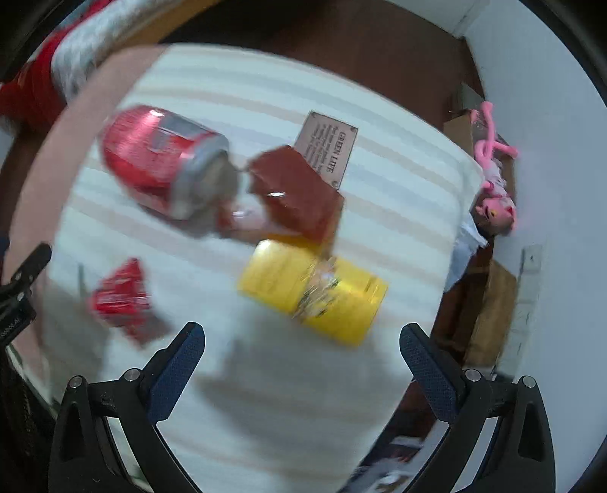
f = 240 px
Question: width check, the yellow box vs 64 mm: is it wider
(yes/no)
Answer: No

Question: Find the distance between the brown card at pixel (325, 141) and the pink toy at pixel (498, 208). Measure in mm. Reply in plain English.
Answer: approx 581 mm

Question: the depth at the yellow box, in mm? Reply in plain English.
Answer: The yellow box sits about 170 mm away.

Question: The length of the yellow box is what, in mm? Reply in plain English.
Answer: 104 mm end to end.

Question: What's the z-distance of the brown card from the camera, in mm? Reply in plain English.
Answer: Maybe 193 mm.

